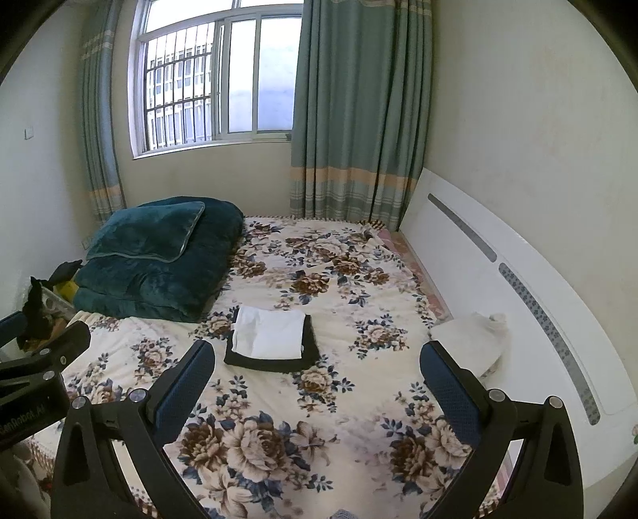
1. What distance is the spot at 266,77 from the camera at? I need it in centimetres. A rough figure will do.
155 centimetres
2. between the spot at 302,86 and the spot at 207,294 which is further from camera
the spot at 302,86
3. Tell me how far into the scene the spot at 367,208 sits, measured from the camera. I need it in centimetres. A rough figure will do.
202 centimetres
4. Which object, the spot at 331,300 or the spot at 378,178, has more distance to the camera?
the spot at 378,178
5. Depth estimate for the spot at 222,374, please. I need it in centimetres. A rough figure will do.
84 centimetres
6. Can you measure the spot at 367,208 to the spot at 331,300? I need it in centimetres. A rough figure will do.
112 centimetres
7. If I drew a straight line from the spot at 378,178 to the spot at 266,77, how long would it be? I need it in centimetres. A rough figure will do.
131 centimetres
